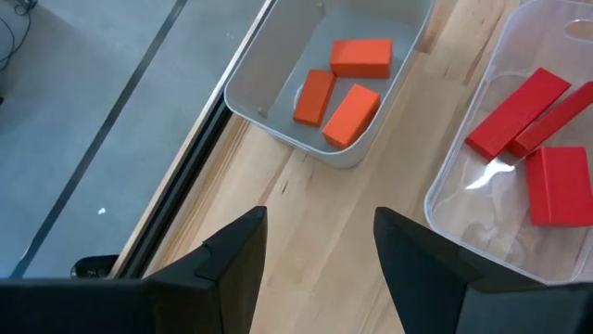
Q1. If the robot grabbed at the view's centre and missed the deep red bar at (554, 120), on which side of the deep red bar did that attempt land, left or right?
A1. Left

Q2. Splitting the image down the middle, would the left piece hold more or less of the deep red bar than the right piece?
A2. Less

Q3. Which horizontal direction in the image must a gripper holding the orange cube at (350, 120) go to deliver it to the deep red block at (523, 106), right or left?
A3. Right

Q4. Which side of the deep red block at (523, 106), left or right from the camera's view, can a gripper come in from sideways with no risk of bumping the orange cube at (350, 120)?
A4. Right

